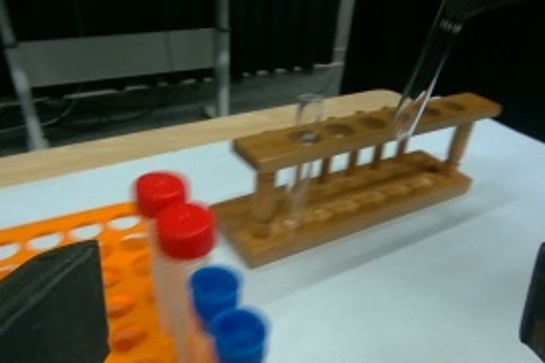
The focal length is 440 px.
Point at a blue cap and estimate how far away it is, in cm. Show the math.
Location: (239, 327)
Endpoints: (216, 345), (265, 345)
Apparent size = 265 - 216 = 49 px
True size ≈ 1.3 cm
Depth = focal length * true size / apparent size = 440 * 1.3 / 49 = 11.7 cm
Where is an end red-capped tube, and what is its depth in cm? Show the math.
Location: (184, 218)
Endpoints: (184, 204), (184, 259)
Apparent size = 259 - 204 = 55 px
True size ≈ 2.0 cm
Depth = focal length * true size / apparent size = 440 * 2.0 / 55 = 16.0 cm
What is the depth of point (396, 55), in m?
1.338
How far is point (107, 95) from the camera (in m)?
2.109
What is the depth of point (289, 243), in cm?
31.9
